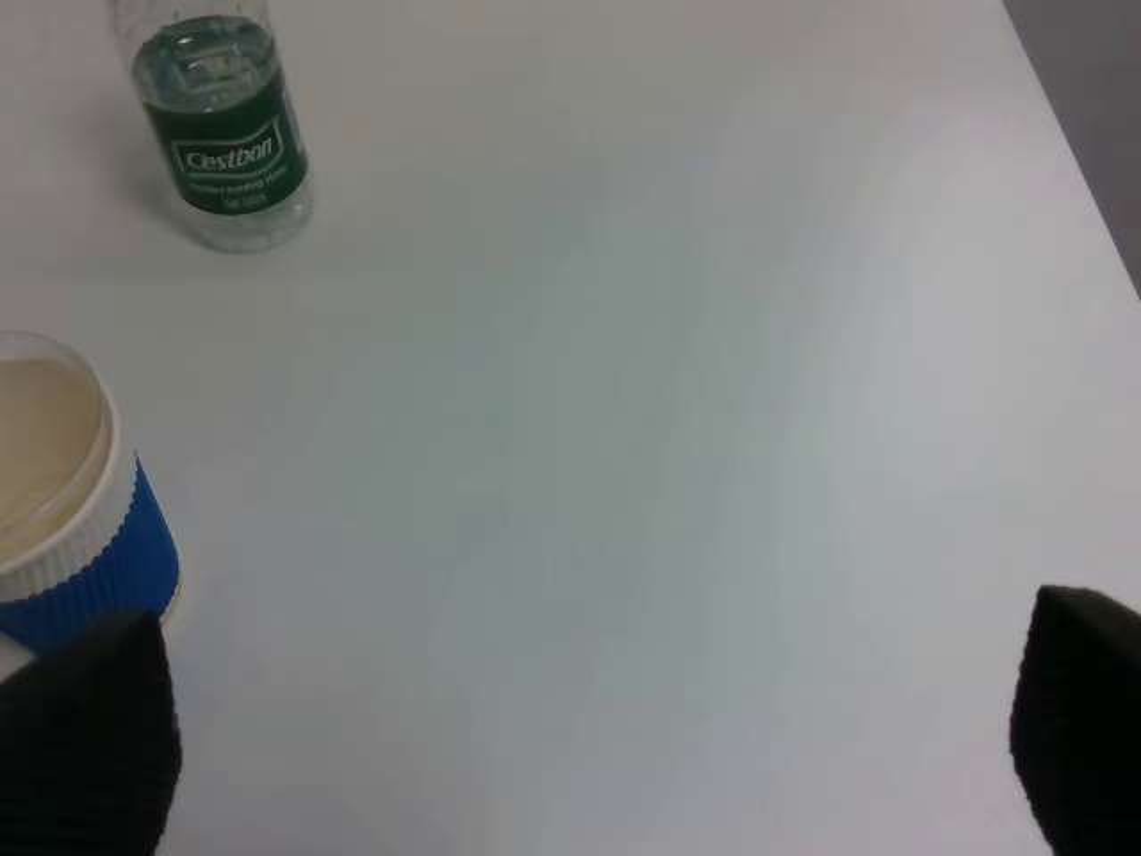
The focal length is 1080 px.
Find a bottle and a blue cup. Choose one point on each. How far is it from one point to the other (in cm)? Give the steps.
Bottle: at (223, 131), depth ≈ 41.3 cm
Blue cup: at (72, 518), depth ≈ 28.7 cm
Gap across the image ≈ 13.6 cm
Depth gap = 41.3 − 28.7 = 12.6 cm
Straight-line distance = √(gap across the image² + depth gap²) = √(13.6² + 12.6²) = 18.5 cm
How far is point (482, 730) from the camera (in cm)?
33.3
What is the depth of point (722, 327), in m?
0.45
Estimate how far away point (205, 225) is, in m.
0.45
